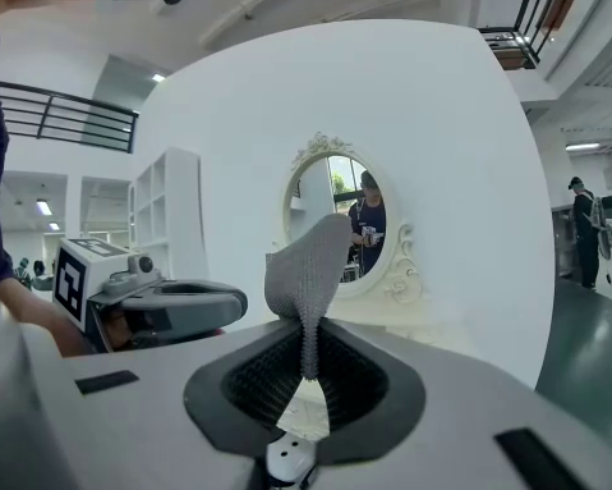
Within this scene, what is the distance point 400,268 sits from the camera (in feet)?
2.235

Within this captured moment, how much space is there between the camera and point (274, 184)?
0.918 metres

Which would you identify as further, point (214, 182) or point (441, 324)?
point (214, 182)

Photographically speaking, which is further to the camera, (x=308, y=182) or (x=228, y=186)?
(x=228, y=186)

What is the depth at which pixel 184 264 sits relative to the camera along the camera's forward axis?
113.6 centimetres

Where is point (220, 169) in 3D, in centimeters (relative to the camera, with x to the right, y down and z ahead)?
(-55.3, -46.9, 111.0)

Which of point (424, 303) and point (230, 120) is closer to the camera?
point (424, 303)

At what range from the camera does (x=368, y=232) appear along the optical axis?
0.751 metres

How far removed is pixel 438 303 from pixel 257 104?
1.353 m

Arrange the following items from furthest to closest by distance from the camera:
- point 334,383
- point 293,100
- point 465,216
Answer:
point 293,100 → point 465,216 → point 334,383

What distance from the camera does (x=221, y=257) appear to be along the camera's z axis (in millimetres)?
1162

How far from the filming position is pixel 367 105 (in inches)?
26.31

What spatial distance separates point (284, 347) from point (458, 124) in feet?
2.904

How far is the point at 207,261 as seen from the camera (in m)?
1.241

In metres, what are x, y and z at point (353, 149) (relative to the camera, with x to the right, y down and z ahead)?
(0.194, -0.391, 0.710)

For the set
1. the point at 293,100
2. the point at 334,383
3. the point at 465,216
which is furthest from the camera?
the point at 293,100

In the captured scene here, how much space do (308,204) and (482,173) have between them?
729mm

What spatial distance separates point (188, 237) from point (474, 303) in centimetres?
154.2

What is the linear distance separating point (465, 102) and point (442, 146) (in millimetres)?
229

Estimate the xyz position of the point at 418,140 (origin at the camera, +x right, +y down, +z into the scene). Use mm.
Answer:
(435, -394, 601)

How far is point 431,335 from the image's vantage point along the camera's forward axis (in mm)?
547

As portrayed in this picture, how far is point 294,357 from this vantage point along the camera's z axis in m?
0.101

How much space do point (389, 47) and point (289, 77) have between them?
21.73 inches
